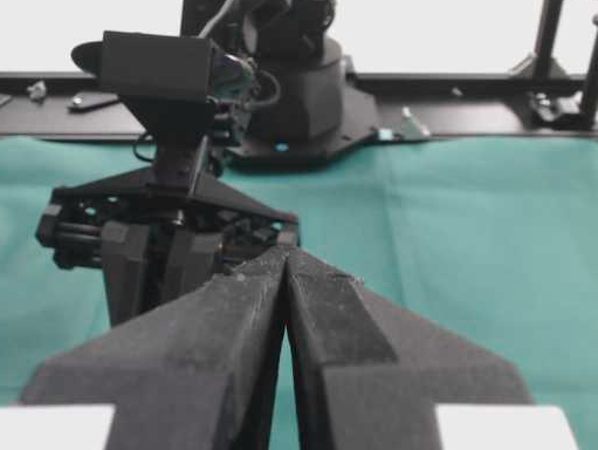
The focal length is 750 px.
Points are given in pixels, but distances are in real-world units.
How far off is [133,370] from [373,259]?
523mm

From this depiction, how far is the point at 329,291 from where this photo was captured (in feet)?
0.29

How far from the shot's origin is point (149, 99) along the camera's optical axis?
342 millimetres

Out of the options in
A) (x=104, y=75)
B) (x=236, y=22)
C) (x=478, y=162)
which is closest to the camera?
(x=104, y=75)

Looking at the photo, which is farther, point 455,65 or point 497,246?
point 455,65

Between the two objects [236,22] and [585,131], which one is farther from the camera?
[585,131]

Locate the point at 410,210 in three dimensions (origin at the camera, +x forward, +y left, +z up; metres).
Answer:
(0.632, -0.094, 0.012)

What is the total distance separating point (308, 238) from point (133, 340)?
0.53 metres

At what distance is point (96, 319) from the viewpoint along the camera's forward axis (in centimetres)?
51.6

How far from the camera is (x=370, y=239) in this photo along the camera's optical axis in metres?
0.60

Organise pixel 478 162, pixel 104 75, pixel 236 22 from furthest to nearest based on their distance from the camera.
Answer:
pixel 478 162, pixel 236 22, pixel 104 75

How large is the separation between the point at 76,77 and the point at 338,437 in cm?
83.9

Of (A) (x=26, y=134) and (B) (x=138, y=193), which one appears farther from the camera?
(A) (x=26, y=134)

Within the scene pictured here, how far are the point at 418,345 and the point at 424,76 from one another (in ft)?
2.68

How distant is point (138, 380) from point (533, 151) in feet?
2.28

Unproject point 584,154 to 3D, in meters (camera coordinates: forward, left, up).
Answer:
(0.703, -0.266, 0.066)

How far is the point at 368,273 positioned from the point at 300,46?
25.3 cm

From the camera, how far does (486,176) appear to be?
2.224 feet

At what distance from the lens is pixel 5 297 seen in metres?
0.53

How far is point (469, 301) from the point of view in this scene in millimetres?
535

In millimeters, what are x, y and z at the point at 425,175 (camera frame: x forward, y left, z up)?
(680, -114, 45)

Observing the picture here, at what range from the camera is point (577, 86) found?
85.1 cm

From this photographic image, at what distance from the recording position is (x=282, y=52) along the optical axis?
0.70 meters
